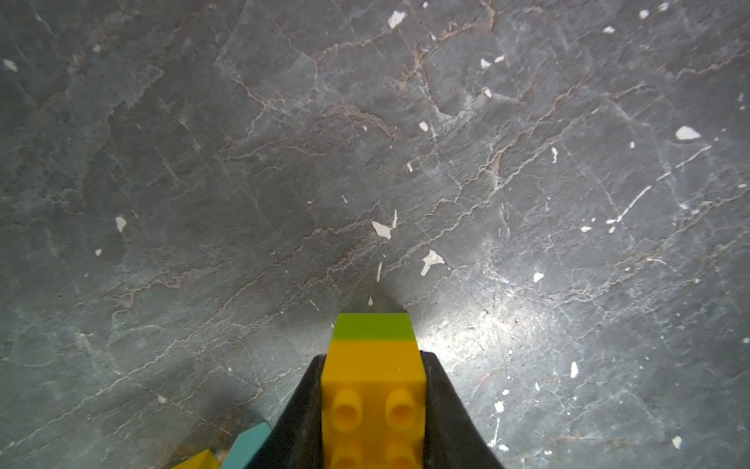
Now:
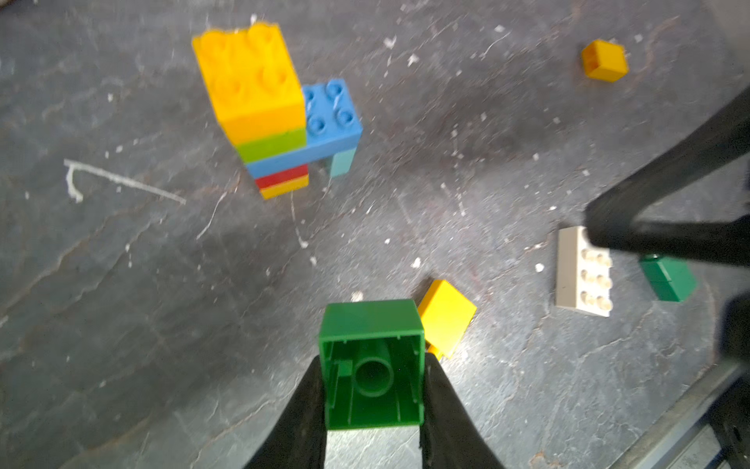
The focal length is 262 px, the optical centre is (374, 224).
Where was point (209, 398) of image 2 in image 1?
out of view
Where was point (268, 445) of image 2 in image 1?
on the gripper
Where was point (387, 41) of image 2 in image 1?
[374, 223]
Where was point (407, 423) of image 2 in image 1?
moved
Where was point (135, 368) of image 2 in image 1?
out of view
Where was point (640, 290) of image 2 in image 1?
out of view
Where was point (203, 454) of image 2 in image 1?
out of view
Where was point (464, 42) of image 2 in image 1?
[575, 188]
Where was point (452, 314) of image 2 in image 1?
out of view
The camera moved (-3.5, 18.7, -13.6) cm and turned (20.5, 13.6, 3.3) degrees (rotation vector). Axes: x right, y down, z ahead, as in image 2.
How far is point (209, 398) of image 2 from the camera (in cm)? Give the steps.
Match in image 1: out of view, so can't triangulate
Depth ≈ 15.3 cm
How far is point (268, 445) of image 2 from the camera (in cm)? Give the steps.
Match in image 1: it moves with the camera, so can't triangulate
Depth ≈ 5.8 cm
